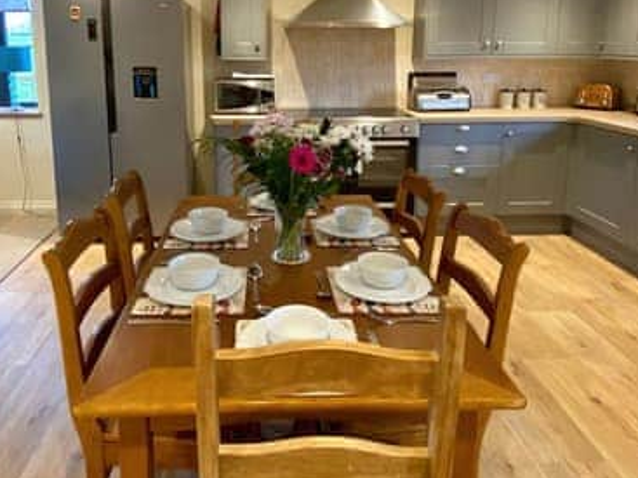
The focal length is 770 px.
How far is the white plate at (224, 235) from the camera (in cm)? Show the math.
Endpoints: (169, 231), (247, 230)
Real size ≈ 25.4 cm
Size in the image = sqrt((247 - 169)^2 + (231 - 230)^2) = 78 px
Depth = focal length * real size / size in the image = 770 * 25.4 / 78 = 250.7 cm
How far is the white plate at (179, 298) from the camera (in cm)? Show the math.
Endpoints: (143, 288), (245, 284)
Real size ≈ 25.7 cm
Size in the image = sqrt((245 - 143)^2 + (288 - 284)^2) = 102 px
Depth = focal length * real size / size in the image = 770 * 25.7 / 102 = 194.0 cm
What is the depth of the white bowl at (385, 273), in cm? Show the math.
Endpoints: (356, 269), (408, 269)
Real size ≈ 13.5 cm
Size in the image = 408 - 356 = 52 px
Depth = focal length * real size / size in the image = 770 * 13.5 / 52 = 199.9 cm
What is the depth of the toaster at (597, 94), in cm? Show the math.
Endpoints: (575, 94), (620, 98)
Real size ≈ 33.8 cm
Size in the image = sqrt((620 - 575)^2 + (98 - 94)^2) = 45 px
Depth = focal length * real size / size in the image = 770 * 33.8 / 45 = 578.4 cm
